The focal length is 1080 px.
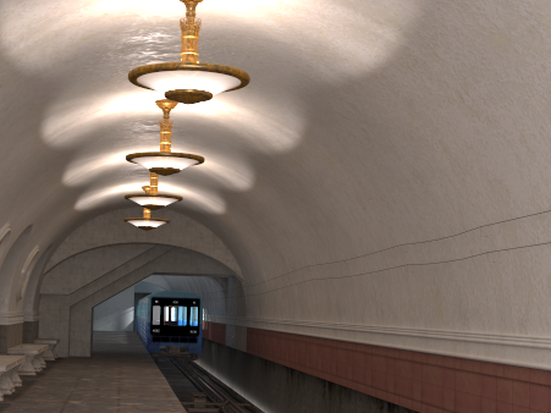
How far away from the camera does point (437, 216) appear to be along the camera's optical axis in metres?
11.0

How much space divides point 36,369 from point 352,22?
1507 centimetres

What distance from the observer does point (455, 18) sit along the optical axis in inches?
306

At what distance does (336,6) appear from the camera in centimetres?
875

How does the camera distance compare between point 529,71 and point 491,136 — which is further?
point 491,136

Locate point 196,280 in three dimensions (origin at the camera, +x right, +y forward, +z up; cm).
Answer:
(-321, 4359, -298)

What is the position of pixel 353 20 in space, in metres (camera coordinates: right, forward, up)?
(0.62, 8.88, 1.50)

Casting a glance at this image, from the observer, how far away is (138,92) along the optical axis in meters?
13.0

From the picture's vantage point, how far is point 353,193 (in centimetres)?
1357

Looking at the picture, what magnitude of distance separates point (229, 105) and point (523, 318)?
18.1 feet

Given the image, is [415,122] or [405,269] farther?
[405,269]

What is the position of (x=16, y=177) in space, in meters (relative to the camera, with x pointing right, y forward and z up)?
(-3.53, 14.55, 0.40)

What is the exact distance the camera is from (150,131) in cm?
1606

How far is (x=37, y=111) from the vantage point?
11.9m

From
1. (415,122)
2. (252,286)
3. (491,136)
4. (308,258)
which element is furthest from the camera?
(252,286)

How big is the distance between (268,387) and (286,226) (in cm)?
737

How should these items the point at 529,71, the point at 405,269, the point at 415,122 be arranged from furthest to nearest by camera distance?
the point at 405,269
the point at 415,122
the point at 529,71

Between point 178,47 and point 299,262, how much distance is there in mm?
8931

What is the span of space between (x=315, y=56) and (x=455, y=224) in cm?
208

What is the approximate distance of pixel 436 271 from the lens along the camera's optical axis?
11.6m

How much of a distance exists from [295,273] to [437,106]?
1118 cm

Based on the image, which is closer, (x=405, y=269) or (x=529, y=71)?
(x=529, y=71)

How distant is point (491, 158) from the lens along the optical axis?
29.6 feet
